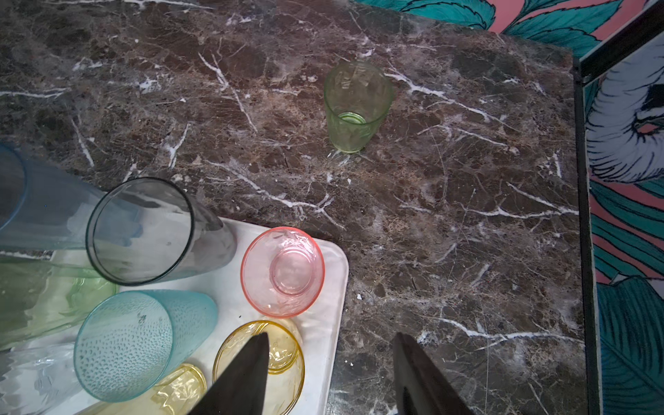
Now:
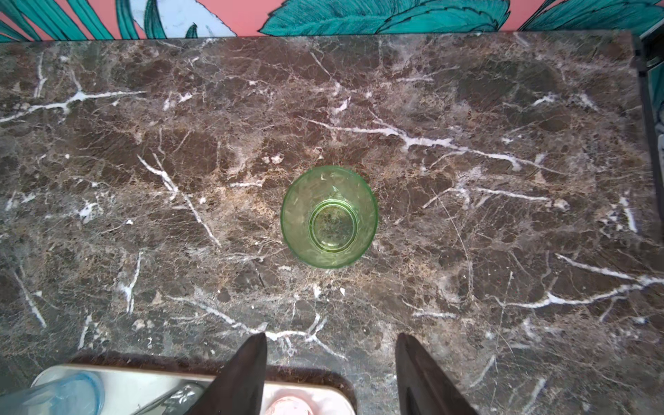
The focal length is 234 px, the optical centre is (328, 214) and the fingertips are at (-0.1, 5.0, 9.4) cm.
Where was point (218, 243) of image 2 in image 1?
[255, 129]
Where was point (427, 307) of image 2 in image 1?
[411, 203]
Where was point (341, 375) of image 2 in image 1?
[339, 240]
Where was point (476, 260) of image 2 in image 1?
[450, 176]
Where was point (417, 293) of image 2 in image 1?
[405, 191]
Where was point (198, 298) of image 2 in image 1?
[232, 167]
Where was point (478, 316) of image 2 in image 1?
[447, 215]
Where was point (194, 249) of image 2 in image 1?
[234, 130]
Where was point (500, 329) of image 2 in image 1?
[462, 226]
